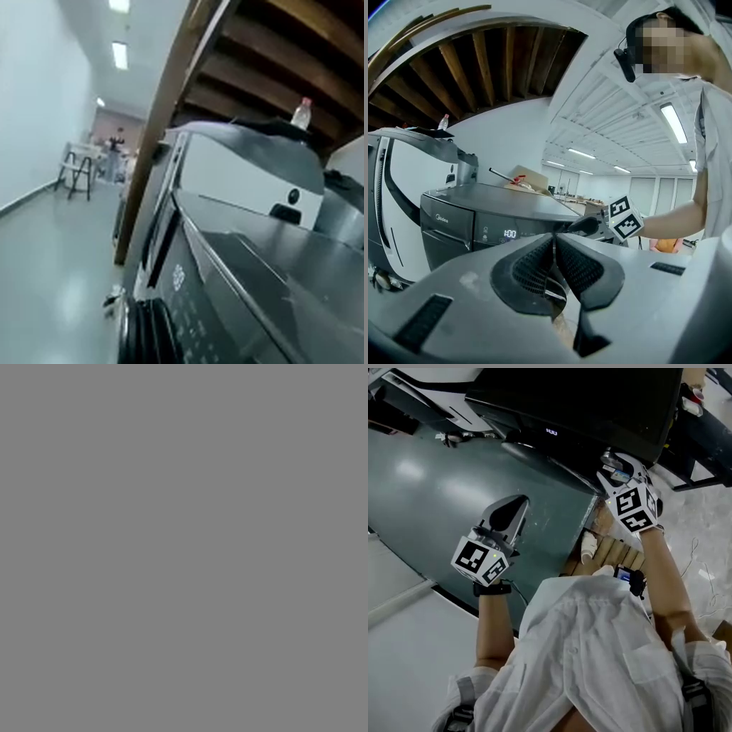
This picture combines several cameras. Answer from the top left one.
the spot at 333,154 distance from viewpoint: 1.8 m.
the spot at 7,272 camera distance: 1.4 m.
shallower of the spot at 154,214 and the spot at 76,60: The spot at 154,214.
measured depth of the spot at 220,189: 0.7 m.
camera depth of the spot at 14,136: 2.2 m.
